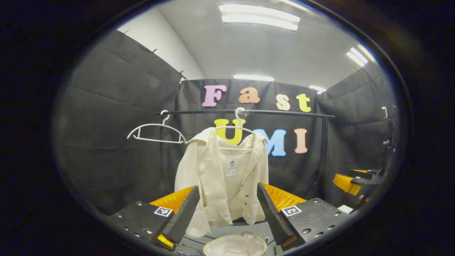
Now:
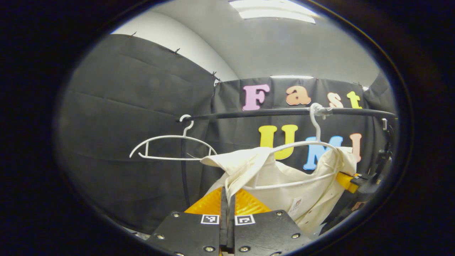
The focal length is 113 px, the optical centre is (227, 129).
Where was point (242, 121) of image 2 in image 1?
[200, 115]
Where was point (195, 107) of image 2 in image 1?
[162, 102]
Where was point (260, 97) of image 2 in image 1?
[217, 96]
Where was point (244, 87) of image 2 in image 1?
[205, 86]
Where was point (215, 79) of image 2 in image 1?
[181, 77]
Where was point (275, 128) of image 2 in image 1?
[227, 121]
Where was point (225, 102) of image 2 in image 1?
[188, 98]
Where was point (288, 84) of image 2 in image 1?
[243, 85]
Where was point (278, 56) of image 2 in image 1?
[243, 57]
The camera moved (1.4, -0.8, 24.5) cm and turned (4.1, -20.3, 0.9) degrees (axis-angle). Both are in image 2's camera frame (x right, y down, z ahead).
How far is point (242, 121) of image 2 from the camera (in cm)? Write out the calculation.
Same point in image 1: (200, 115)
Lens distortion: small
Without the rotation = (200, 115) rotated by (-4.1, 20.3, -0.9) degrees = (241, 124)
Shift in y = 124 - 121 = 3 px, too small to triangulate
Estimated depth ≈ 102.2 cm
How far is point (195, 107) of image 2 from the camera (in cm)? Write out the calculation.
Same point in image 1: (162, 102)
Lens distortion: too large to triangulate
Estimated depth ≈ 103.7 cm
